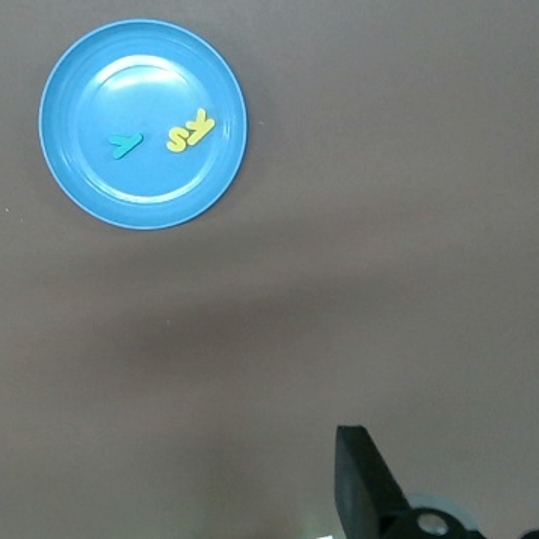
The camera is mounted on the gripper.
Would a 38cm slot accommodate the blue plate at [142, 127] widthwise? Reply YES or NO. YES
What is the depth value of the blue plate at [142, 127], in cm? 57.1cm
